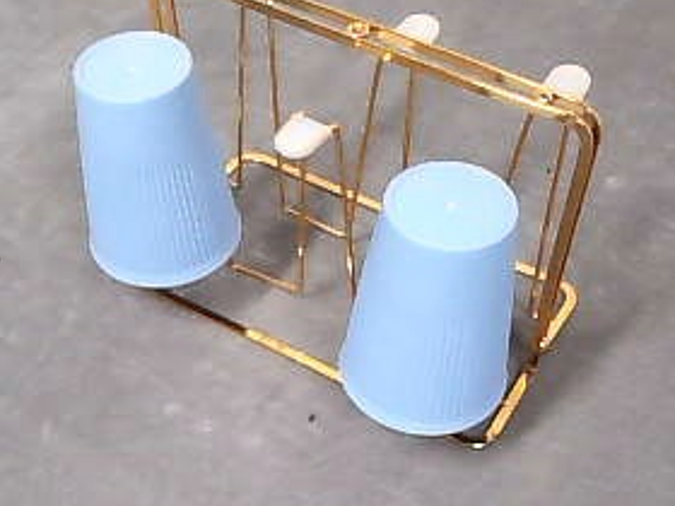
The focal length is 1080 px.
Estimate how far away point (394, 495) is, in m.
0.538
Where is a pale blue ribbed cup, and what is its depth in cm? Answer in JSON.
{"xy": [162, 213], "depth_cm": 52.7}
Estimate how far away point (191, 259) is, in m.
0.551
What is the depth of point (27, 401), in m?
0.574
